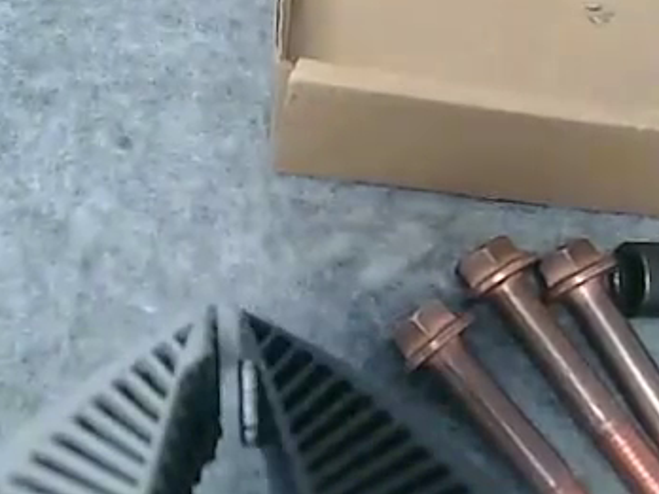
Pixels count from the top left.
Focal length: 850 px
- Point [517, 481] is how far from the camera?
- Maybe 17.8 centimeters.
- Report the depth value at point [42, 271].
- Estimated at 18.6 centimeters.
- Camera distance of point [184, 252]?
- Depth: 19.2 centimeters.
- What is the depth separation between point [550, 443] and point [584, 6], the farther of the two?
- Looks like 6.4 centimeters.
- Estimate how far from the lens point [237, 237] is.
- 19.5 centimeters, roughly.
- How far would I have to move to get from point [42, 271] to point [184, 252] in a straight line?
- About 3.1 centimeters.
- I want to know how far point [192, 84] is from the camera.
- It's 21.3 centimeters away.
